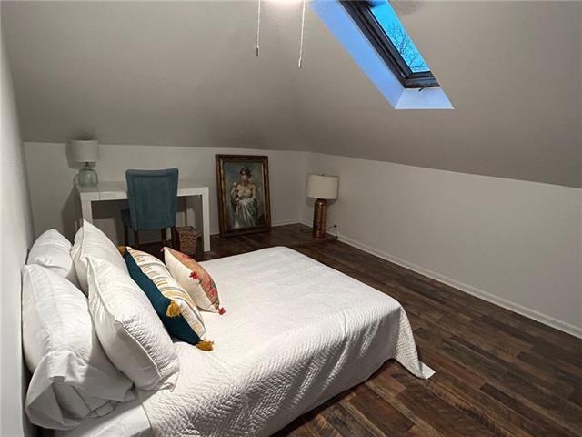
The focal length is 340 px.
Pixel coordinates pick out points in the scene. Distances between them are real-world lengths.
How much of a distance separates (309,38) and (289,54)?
309 mm

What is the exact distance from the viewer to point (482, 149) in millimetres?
2674

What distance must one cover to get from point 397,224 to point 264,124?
1.87m

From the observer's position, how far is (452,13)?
1.84 metres

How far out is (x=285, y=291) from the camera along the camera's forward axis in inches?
76.6

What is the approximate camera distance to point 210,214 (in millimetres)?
4332

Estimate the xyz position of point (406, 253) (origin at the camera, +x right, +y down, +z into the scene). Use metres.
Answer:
(1.22, 0.37, 3.65)

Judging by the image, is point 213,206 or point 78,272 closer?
point 78,272

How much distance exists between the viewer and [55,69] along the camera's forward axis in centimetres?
253

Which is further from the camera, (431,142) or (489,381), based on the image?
(431,142)

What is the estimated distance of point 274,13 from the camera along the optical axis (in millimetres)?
2557

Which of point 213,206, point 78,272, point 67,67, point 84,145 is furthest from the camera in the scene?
point 213,206

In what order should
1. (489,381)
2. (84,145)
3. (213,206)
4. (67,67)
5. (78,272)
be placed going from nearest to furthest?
(78,272)
(489,381)
(67,67)
(84,145)
(213,206)

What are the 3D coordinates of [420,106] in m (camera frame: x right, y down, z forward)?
(1.02, -0.89, 2.71)

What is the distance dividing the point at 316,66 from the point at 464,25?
132 cm

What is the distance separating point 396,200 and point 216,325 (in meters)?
2.65

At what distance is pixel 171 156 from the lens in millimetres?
3896

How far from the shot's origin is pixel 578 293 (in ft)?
8.19

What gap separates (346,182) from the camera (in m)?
4.26

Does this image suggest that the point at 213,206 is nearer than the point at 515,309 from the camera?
No

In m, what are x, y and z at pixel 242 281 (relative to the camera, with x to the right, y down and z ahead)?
(-0.29, 0.38, 2.05)

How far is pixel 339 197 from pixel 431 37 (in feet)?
8.16

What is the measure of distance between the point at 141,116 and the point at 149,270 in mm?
2217
